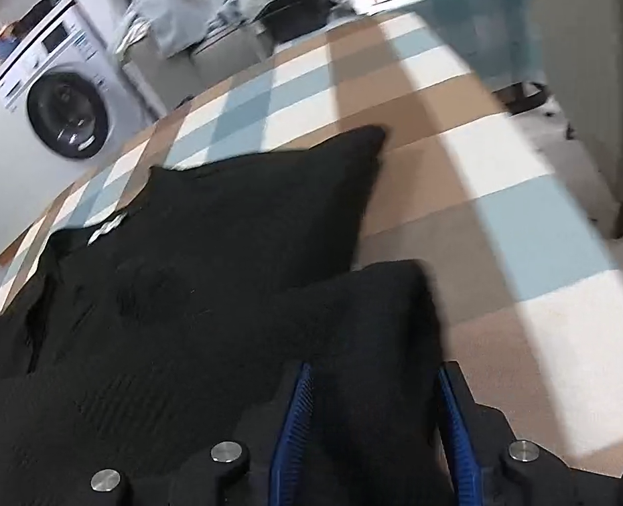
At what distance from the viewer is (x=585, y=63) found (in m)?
0.457

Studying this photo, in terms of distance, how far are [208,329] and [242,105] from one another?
325 millimetres

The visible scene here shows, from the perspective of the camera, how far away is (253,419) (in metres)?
0.094

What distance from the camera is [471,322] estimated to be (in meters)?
0.157

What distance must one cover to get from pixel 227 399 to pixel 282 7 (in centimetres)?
95.8

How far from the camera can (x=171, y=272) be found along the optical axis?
247 millimetres

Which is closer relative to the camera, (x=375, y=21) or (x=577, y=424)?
(x=577, y=424)

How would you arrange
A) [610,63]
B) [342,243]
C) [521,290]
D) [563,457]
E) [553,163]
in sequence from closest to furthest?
[563,457] < [521,290] < [342,243] < [610,63] < [553,163]

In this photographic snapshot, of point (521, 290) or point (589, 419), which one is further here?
point (521, 290)

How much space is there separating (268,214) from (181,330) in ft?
0.280

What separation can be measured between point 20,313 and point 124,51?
4.615 feet

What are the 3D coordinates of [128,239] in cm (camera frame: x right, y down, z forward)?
(-15.7, -1.3, 32.6)

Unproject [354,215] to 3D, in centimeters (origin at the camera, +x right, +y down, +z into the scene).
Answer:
(2.3, -2.1, 22.2)

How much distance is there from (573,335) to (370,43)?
374 millimetres

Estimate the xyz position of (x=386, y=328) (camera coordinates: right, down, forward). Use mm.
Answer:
(26, 26, 139)

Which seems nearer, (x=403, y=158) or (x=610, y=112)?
(x=403, y=158)

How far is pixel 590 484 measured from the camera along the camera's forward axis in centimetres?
5.9

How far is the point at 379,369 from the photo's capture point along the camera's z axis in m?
0.129

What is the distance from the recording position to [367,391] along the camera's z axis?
0.125 meters

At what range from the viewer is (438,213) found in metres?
0.203

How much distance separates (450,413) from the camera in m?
0.093

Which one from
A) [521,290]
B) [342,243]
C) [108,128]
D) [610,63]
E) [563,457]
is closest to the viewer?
[563,457]

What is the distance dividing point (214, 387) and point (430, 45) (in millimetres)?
337
